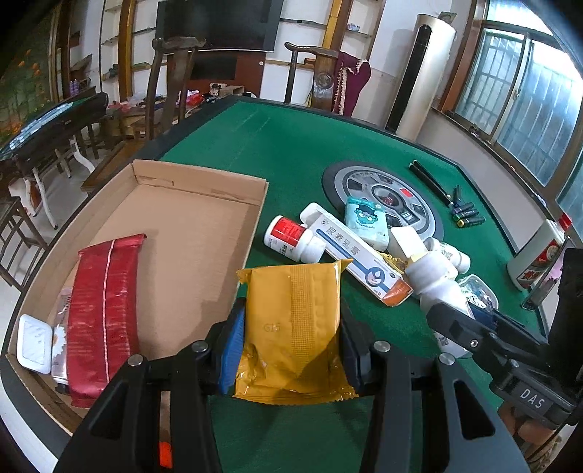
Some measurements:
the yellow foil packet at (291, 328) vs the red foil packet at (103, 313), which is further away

The red foil packet

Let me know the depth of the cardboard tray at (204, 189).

26.0 cm

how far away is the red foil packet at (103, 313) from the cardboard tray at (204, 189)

18.8 cm

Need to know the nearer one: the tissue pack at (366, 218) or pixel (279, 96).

The tissue pack at (366, 218)

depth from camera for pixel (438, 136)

149.2 cm

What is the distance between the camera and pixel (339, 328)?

9.5 cm

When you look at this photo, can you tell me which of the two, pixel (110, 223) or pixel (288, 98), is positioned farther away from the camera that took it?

Pixel (288, 98)

